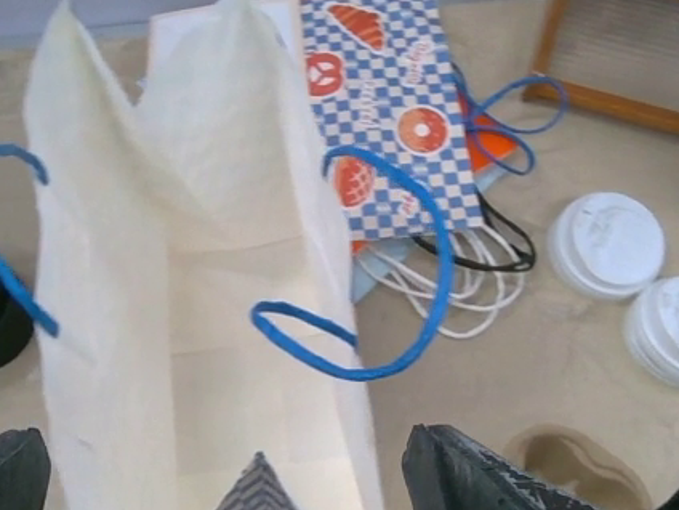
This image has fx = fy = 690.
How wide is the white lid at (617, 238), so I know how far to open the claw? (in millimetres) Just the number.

78

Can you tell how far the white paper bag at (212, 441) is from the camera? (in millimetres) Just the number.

506

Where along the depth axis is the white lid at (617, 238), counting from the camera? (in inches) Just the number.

21.7

